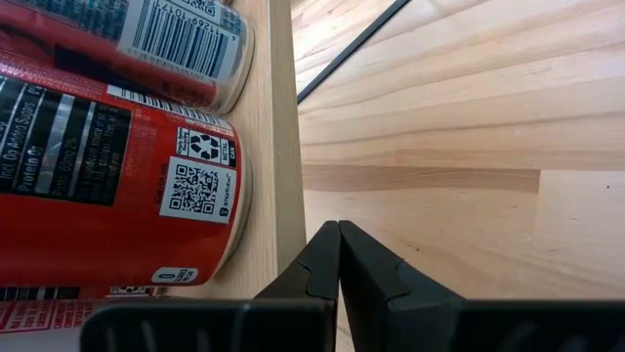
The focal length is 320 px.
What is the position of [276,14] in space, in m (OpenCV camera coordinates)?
(-0.013, -0.068, 0.130)

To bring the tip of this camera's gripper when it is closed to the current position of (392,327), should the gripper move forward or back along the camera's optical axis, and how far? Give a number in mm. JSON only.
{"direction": "back", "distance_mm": 53}

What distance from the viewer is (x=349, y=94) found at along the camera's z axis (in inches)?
12.42

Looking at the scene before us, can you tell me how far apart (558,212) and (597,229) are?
0.055ft

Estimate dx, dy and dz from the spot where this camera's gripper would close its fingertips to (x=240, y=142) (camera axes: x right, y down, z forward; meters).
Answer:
(-0.035, -0.031, 0.004)

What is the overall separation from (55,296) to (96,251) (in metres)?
0.024

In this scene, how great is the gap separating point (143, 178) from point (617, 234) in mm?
195

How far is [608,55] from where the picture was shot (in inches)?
6.11

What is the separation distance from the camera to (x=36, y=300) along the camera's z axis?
93 millimetres

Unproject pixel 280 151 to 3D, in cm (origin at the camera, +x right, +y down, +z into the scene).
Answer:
(-0.9, -0.9, 10.3)

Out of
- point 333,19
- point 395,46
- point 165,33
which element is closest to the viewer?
point 165,33

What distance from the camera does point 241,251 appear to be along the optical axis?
0.106m

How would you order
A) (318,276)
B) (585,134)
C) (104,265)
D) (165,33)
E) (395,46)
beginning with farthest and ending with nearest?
(395,46)
(585,134)
(165,33)
(104,265)
(318,276)

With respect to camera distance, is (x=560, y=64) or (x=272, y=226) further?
(x=560, y=64)

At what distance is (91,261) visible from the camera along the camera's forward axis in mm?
86

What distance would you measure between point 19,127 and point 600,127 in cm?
22.6

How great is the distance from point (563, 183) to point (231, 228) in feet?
0.547

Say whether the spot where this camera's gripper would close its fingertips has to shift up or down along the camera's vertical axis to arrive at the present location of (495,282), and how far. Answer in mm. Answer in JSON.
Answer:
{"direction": "down", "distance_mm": 40}

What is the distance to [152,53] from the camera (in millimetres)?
120

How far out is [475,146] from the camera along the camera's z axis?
20.2 cm

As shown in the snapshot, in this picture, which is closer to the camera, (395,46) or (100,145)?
(100,145)

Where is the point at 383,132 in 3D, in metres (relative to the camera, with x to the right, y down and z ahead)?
(0.063, -0.039, 0.269)

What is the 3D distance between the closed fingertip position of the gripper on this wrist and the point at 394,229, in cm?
14.5

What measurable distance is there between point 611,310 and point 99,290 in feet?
0.389

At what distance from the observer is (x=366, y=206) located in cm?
26.9

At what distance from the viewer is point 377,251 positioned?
0.079 meters

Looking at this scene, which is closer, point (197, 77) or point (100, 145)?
point (100, 145)
